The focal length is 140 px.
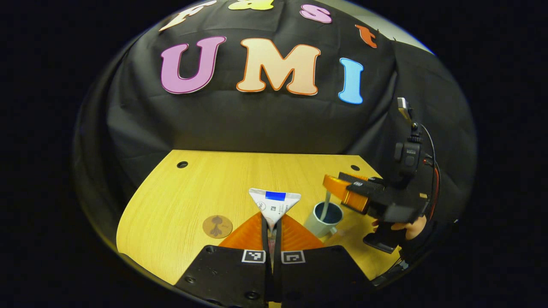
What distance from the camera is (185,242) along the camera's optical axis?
22.6cm

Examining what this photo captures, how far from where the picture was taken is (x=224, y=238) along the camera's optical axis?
0.887 ft

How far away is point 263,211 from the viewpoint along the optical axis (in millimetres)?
123

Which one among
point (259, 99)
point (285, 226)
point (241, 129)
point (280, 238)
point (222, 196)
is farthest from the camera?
point (241, 129)

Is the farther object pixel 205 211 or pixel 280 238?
pixel 205 211

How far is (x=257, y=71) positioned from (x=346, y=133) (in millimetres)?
572

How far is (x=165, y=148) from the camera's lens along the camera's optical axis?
1.855 feet

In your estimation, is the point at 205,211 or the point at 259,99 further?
the point at 259,99

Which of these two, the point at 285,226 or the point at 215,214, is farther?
the point at 215,214

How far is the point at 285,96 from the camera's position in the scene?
52.9 centimetres

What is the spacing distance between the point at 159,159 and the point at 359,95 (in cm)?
114.0

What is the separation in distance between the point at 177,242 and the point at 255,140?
0.567 meters

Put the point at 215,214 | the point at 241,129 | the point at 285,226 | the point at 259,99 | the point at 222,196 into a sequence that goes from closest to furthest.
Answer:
the point at 285,226 < the point at 215,214 < the point at 222,196 < the point at 259,99 < the point at 241,129

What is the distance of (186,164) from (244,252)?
23.65 inches

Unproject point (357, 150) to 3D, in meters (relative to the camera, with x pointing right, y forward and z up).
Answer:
(0.530, 0.751, 0.045)

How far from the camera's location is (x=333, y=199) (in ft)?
1.494

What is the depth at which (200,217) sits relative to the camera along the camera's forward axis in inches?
12.38

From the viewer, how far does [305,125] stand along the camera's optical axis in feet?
2.041

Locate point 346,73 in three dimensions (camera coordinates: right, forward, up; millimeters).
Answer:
(346, 470, 455)

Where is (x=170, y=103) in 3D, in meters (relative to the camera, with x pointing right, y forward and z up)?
(-0.458, 0.437, 0.269)

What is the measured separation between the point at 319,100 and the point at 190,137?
63.4 centimetres

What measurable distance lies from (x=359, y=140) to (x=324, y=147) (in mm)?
253

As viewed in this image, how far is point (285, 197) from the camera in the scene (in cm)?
13.1
